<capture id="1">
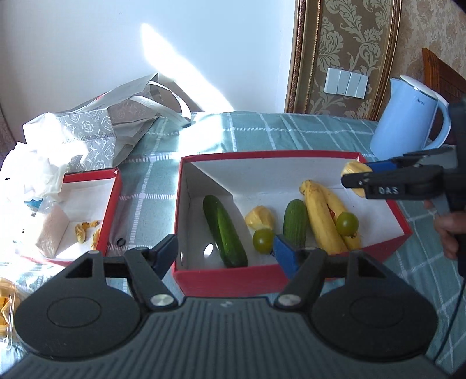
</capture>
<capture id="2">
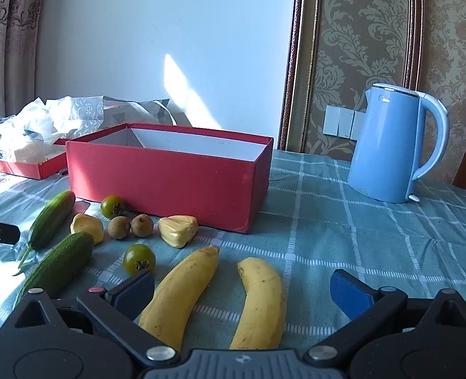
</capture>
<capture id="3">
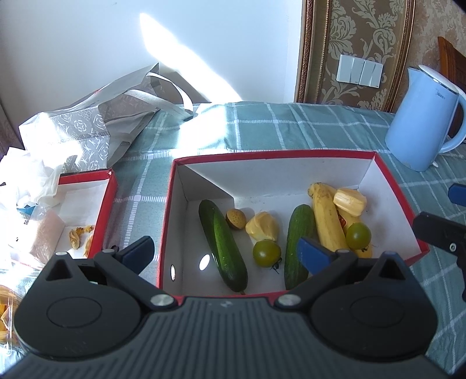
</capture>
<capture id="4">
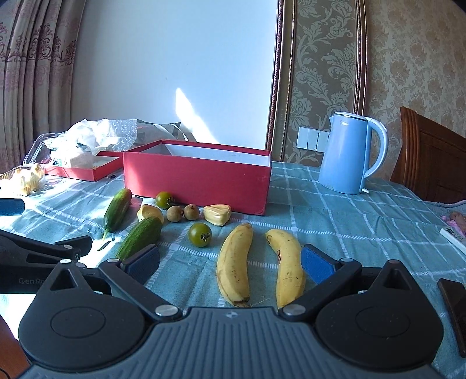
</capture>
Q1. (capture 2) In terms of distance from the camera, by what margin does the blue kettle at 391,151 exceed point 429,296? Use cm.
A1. About 22.8 centimetres.

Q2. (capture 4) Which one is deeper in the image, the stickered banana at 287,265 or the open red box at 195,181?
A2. The open red box.

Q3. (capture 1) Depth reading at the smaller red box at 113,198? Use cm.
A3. About 34.3 centimetres.

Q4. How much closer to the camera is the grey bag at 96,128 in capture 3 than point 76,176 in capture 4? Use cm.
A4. 15.3 centimetres.

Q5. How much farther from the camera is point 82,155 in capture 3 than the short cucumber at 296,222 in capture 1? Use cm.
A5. 6.4 centimetres.

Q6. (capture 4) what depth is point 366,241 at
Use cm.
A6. About 34.7 centimetres.

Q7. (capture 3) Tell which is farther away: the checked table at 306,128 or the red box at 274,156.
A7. The checked table.

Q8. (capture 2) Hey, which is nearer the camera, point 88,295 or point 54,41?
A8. Point 88,295.

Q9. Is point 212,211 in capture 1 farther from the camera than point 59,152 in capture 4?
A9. No.

